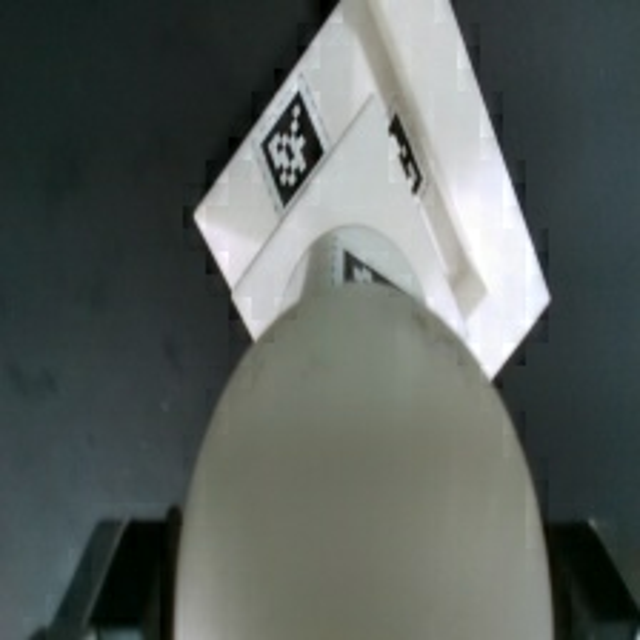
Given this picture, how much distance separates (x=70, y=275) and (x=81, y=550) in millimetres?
79

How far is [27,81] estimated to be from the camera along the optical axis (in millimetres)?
183

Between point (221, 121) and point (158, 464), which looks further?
point (158, 464)

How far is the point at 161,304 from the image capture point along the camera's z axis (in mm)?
204

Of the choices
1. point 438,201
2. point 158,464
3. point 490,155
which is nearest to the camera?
point 490,155

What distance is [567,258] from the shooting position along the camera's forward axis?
216mm

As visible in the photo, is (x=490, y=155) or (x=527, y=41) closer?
(x=490, y=155)

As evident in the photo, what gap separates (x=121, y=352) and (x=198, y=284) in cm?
4.0

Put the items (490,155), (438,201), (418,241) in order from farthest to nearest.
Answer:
(438,201) → (490,155) → (418,241)

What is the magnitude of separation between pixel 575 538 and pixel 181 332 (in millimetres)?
166

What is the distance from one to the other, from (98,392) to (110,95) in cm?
7.6

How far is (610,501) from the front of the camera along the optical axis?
9.56 inches

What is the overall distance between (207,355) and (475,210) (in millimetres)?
123

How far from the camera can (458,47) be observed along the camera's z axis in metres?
0.16

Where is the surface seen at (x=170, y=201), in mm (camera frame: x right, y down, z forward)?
(-67, -28, 196)

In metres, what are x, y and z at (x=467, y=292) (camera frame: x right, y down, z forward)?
(0.061, -0.005, 0.193)

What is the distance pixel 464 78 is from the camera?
0.17 metres

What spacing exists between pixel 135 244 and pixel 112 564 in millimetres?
131

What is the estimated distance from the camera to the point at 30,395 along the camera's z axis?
20.6cm

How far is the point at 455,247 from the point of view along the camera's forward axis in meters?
0.20

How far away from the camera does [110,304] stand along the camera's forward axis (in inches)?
7.95

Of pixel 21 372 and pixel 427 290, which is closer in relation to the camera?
pixel 427 290

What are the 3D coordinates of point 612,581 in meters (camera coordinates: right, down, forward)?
(0.051, 0.026, 0.080)
